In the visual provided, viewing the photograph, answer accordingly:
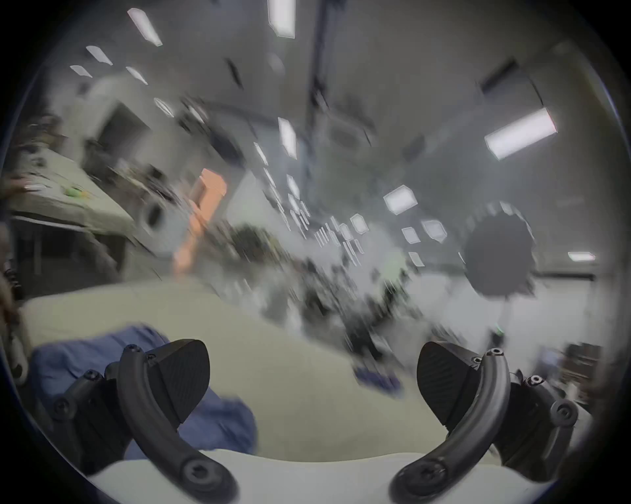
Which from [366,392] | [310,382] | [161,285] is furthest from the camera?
[366,392]

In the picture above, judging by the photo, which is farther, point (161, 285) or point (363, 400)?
point (363, 400)

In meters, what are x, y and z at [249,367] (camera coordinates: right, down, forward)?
(-0.245, 0.426, 0.586)

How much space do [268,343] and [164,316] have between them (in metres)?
0.53

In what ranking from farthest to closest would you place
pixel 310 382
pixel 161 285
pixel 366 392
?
pixel 366 392 → pixel 310 382 → pixel 161 285

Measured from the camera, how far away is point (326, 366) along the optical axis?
1.00 m

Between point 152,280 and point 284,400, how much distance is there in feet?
2.31

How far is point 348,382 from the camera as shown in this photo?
0.93m

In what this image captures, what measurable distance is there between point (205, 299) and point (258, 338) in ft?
1.09

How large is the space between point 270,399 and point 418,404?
4.170 feet

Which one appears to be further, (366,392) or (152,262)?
(366,392)

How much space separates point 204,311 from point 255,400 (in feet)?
1.53

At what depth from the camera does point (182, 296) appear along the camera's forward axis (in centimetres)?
68.1

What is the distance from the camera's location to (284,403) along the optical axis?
495 millimetres

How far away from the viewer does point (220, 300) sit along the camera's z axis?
940mm

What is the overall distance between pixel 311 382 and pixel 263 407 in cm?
36.7

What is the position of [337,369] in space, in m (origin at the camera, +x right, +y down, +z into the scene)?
(0.134, 0.738, 1.030)

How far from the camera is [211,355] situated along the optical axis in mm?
505

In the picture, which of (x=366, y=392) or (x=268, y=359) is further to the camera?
(x=366, y=392)

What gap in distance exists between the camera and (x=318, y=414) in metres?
0.52

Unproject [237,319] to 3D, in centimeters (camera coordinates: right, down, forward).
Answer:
(-40.7, 34.7, 87.9)

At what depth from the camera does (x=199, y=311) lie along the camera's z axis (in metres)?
0.69

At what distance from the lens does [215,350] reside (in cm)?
54.3
